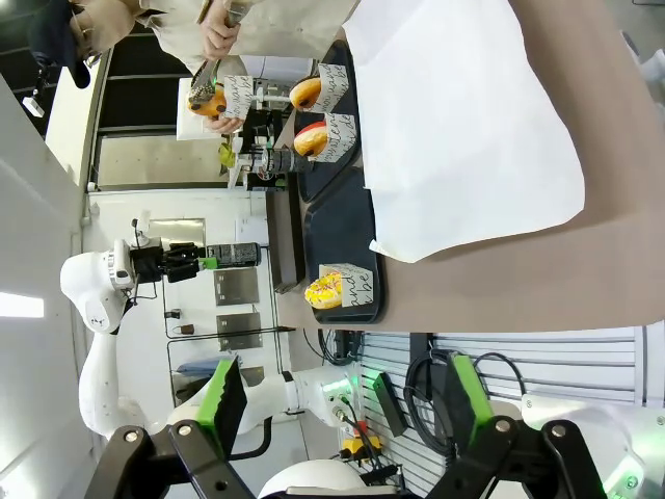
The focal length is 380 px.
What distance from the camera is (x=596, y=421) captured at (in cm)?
31.9

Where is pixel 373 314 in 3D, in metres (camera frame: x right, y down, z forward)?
(0.070, 0.080, 0.565)

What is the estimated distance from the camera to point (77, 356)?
2.647 m

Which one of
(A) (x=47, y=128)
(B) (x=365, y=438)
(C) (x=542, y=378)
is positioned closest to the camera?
(C) (x=542, y=378)

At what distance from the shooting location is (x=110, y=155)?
321.7cm

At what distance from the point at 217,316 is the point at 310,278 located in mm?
2627

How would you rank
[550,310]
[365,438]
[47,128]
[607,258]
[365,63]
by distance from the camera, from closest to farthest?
[607,258]
[550,310]
[365,63]
[365,438]
[47,128]

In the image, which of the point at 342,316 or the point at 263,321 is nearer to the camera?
the point at 342,316

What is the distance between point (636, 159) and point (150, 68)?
433.9cm

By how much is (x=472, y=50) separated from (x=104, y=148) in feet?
12.585

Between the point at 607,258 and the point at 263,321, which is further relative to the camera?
the point at 263,321

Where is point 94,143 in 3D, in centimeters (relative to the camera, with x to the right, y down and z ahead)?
(-230.8, -116.2, 314.6)

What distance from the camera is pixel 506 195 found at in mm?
302

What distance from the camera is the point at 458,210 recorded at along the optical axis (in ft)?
1.207

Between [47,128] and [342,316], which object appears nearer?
[342,316]

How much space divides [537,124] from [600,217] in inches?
3.40

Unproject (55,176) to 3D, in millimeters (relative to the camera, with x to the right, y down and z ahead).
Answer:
(-2143, -672, 2407)

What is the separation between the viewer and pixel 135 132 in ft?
10.895

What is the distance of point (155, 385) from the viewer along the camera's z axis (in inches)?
119.00

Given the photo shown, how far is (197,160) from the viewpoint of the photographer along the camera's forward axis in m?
3.451

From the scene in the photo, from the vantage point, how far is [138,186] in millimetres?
3271

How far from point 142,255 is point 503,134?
625 millimetres

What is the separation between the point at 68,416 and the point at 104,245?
156.8cm
